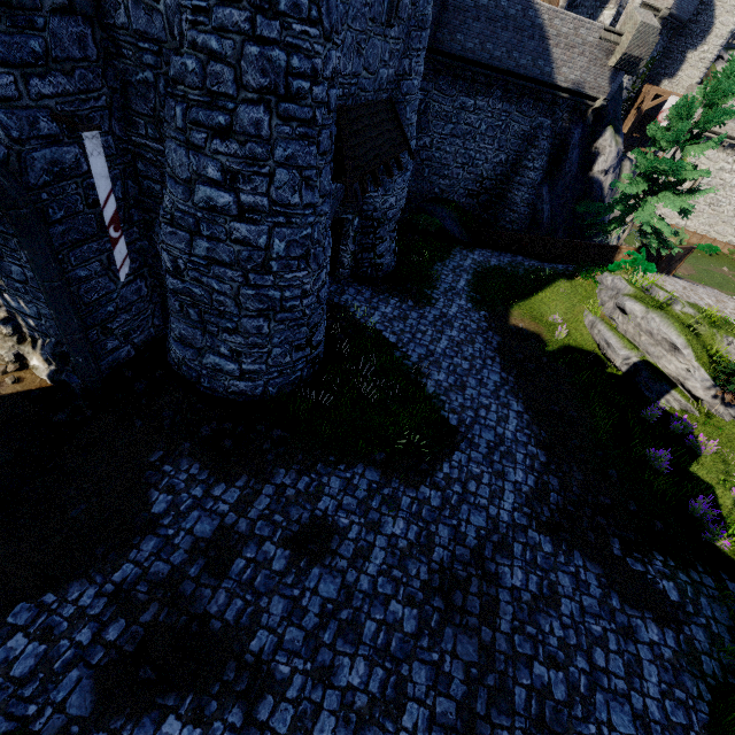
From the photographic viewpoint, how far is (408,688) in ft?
20.6

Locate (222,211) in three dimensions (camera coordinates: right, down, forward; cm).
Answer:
(-284, -304, 718)

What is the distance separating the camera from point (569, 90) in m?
19.5

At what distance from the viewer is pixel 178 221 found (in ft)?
25.1

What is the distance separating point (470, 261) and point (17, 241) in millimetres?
18288

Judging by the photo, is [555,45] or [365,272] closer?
[365,272]

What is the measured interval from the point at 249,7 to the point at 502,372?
11717 mm

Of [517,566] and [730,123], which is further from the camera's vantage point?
[730,123]

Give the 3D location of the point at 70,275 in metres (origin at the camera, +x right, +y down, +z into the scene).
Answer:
(-6.22, -1.94, 7.70)

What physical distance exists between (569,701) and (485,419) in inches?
256

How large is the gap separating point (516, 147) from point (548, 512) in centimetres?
2095

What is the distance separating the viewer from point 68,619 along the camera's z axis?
607 centimetres

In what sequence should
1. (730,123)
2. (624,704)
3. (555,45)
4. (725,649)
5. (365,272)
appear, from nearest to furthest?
(624,704) → (725,649) → (365,272) → (555,45) → (730,123)

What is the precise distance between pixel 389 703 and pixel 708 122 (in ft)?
83.5

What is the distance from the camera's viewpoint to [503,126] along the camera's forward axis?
20.7 meters

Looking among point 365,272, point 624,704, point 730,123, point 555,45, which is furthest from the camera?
point 730,123

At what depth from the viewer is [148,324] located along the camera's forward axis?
10430 millimetres

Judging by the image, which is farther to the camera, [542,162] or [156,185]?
[542,162]

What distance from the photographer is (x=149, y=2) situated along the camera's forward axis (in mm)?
6109

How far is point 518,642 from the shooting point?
7.04 metres

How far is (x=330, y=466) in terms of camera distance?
30.0ft

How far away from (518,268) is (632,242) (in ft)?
61.2

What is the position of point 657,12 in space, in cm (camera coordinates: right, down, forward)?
(2309, -2831, 2927)
